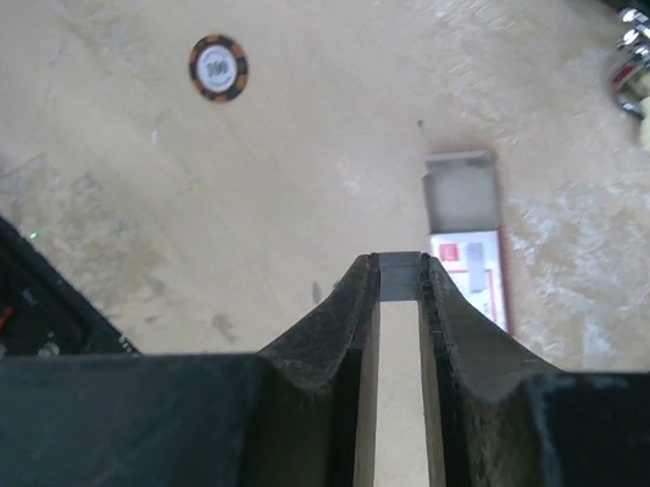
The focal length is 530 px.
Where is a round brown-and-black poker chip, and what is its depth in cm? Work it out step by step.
Pixel: (217, 55)
Edges: (218, 34), (218, 101)
Span in pixels = 101 - 34 = 67 px
True span ≈ 3.9 cm
Distance from the camera = focal length · true span / span in pixels = 530 · 3.9 / 67 = 30.9 cm
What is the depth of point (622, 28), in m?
0.253
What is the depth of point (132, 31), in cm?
33.1
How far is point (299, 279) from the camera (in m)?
0.334
